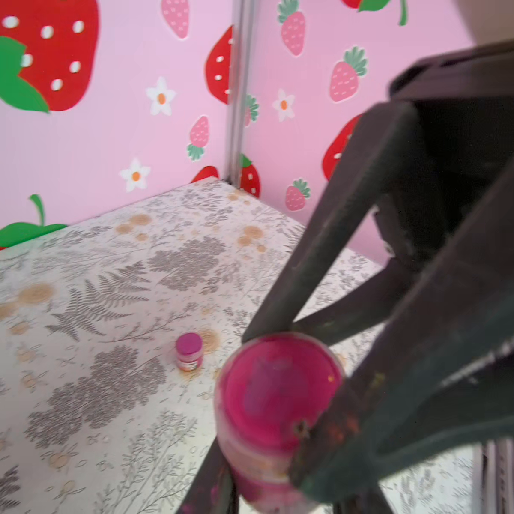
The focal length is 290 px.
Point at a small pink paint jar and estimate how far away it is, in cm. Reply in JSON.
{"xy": [188, 343], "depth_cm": 34.5}
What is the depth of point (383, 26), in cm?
48.4
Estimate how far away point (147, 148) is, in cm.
56.1
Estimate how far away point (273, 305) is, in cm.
8.6
